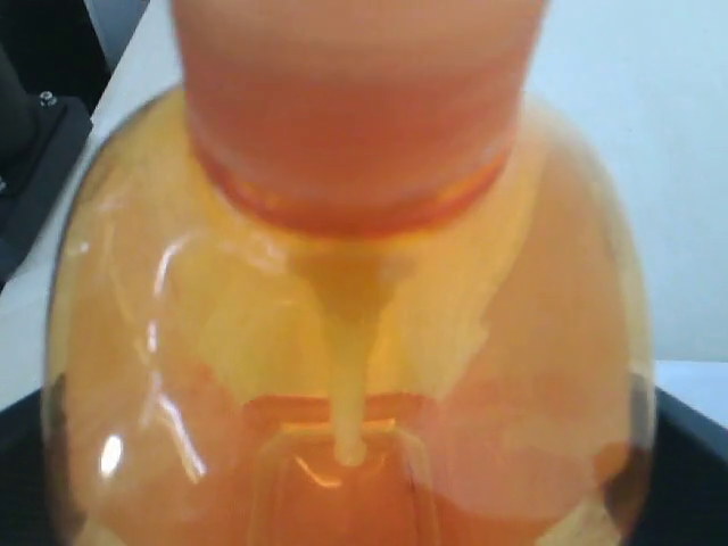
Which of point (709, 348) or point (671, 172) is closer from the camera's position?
point (709, 348)

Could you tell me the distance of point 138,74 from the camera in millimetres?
412

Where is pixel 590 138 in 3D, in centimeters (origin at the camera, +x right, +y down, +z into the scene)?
(16.0, -7.8, 39.5)

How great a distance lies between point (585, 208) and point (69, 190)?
32.4 centimetres

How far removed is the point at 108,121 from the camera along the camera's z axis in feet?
1.255

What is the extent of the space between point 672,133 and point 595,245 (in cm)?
13.7

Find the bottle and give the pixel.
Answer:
(353, 286)

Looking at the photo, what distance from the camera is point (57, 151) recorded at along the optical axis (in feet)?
1.169

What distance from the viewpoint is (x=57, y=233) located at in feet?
1.111

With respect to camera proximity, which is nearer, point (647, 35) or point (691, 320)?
point (691, 320)

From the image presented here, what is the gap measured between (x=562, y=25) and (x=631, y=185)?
0.625ft

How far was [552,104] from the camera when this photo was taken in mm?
416

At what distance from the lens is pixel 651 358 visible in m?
0.287

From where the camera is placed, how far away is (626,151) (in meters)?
0.388

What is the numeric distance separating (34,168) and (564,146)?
1.108 feet

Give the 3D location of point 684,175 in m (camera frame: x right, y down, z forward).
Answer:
(0.214, -0.049, 0.376)

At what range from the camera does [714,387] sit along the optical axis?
28.0 centimetres

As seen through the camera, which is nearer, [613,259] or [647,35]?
[613,259]
